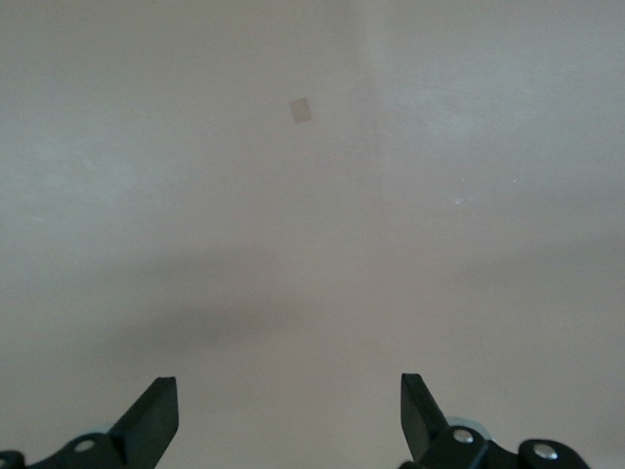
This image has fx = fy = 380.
### For this image, determine the depth of the surface at (143,95). Tell me briefly.
Roughly 492 millimetres from the viewpoint.

### For this image, determine the depth of the surface at (44,98). Tell me briefly.
Roughly 492 millimetres from the viewpoint.

### For this image, determine the depth of the surface at (35,43). Tell me briefly.
Roughly 480 millimetres from the viewpoint.

### For this image, determine the depth of the surface at (400,115). Tell me briefly.
Roughly 497 millimetres from the viewpoint.

### For this image, determine the depth of the surface at (190,349). Tell me briefly.
Roughly 556 millimetres from the viewpoint.

### For this image, determine the depth of the surface at (286,447). Tell me briefly.
Roughly 586 millimetres from the viewpoint.

